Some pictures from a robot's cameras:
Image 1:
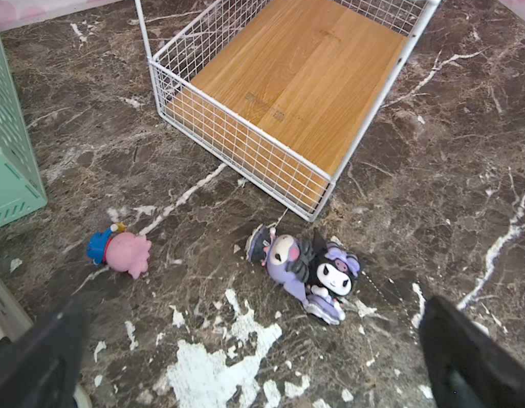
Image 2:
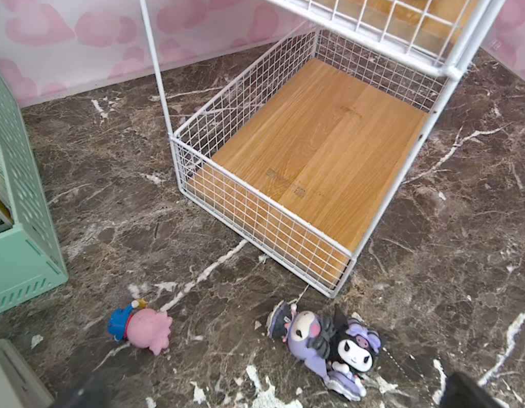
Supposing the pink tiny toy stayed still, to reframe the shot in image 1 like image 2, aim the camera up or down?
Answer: up
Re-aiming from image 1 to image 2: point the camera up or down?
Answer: up
